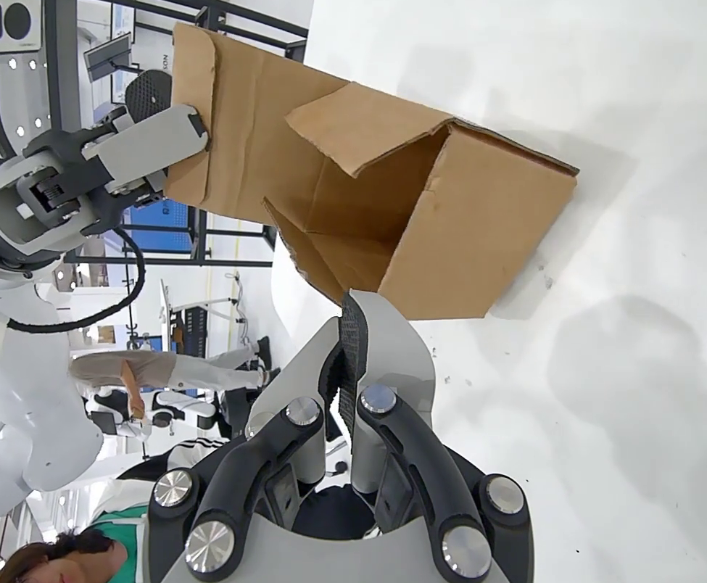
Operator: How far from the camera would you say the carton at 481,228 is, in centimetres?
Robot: 15.2 cm
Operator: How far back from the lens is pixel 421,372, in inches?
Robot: 3.4 in
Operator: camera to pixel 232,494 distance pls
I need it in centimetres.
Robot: 6.2 cm
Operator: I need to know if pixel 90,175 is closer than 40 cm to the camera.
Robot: Yes
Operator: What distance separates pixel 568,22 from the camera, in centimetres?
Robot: 15.9 cm
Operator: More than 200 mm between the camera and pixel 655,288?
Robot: No
